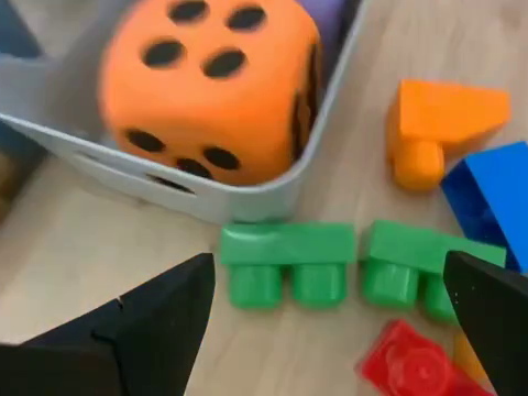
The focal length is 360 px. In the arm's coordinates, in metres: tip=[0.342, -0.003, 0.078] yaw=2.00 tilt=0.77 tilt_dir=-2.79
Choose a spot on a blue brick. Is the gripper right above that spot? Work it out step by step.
Blue brick: pixel (503, 185)
Where the gripper would land: (307, 296)
Gap right in the picture: about 0.101 m
Gap up in the picture: about 0.054 m
Picture right, in the arm's axes = (cos(yaw), sin(yaw)) = (cos(2.00), sin(2.00)) = (-0.416, 0.909)
Picture up, in the arm's axes = (-sin(yaw), cos(yaw)) = (-0.909, -0.416)
Move = gap right * picture right + gap up * picture up = 0.101 * (-0.416, 0.909) + 0.054 * (-0.909, -0.416) = (-0.091, 0.069) m
New position = tip + move = (0.342, -0.003) + (-0.091, 0.069) = (0.251, 0.066) m
Distance to move = sqrt((-0.091)^2 + 0.069^2) = 0.114 m
Lined up (within 0.02 m)? 0.114 >= 0.02, so no
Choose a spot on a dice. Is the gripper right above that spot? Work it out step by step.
Dice: pixel (211, 65)
Where the gripper would land: (307, 296)
Gap right in the picture: about -0.042 m
Gap up in the picture: about 0.077 m
Picture right, in the arm's axes = (cos(yaw), sin(yaw)) = (cos(2.00), sin(2.00)) = (-0.416, 0.909)
Picture up, in the arm's axes = (-sin(yaw), cos(yaw)) = (-0.909, -0.416)
Move = gap right * picture right + gap up * picture up = -0.042 * (-0.416, 0.909) + 0.077 * (-0.909, -0.416) = (-0.053, -0.070) m
New position = tip + move = (0.342, -0.003) + (-0.053, -0.070) = (0.289, -0.073) m
Distance to move = sqrt((-0.053)^2 + (-0.070)^2) = 0.088 m
Lined up (within 0.02 m)? 0.088 >= 0.02, so no
